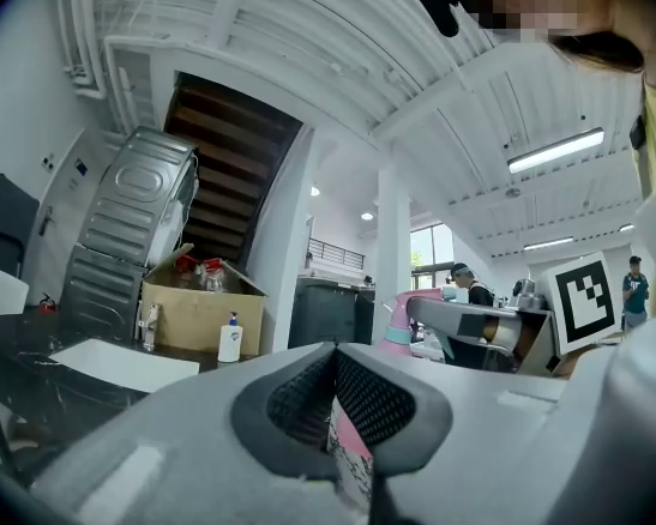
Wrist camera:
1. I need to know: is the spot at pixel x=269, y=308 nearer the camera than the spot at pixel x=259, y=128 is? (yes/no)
Yes
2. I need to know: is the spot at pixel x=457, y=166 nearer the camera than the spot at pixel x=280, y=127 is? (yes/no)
No
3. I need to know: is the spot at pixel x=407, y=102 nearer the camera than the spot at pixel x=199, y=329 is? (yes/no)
No
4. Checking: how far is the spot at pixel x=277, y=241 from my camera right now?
1.41 m from the camera.
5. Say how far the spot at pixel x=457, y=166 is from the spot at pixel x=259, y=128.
roughly 2.30 m
